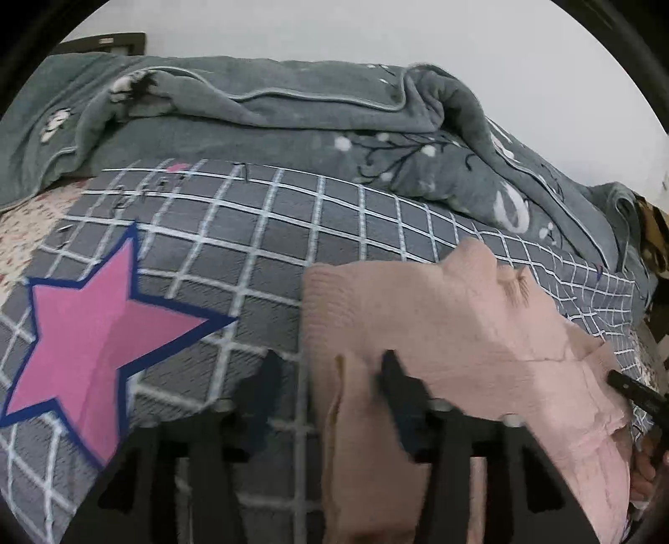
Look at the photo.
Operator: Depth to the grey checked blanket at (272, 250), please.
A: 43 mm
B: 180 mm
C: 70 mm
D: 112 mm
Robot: B
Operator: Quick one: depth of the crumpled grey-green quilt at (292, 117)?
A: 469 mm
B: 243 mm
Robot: B
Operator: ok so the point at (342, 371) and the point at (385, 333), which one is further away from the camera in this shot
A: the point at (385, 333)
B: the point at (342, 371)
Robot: A
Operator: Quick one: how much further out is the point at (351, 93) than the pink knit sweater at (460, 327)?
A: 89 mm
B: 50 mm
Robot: A
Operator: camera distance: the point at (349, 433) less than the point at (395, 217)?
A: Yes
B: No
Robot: A
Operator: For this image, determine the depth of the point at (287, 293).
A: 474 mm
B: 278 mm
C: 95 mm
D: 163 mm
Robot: D
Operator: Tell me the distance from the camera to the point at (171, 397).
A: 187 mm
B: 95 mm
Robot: B
